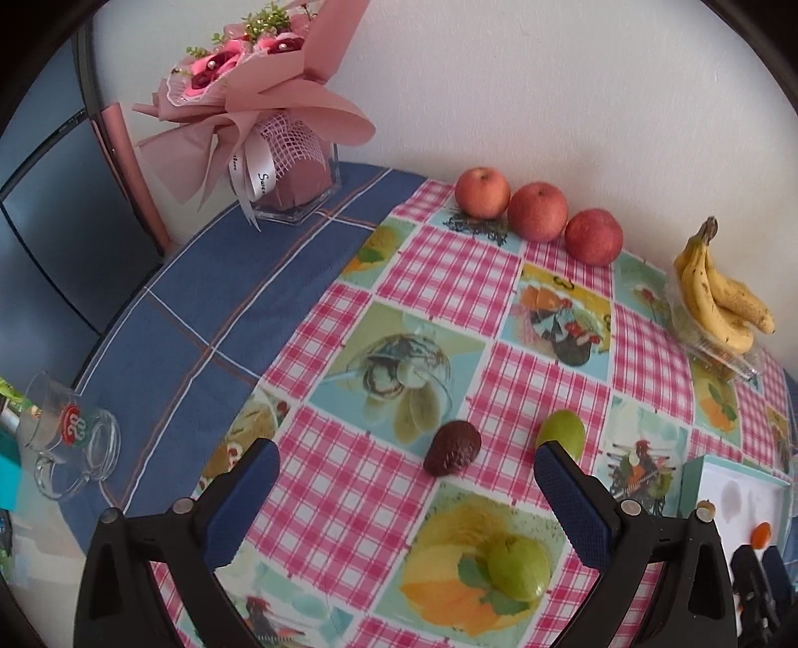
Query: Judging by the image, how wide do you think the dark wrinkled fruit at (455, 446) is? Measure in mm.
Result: Approximately 31 millimeters
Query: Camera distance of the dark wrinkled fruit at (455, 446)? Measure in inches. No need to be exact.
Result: Approximately 8 inches
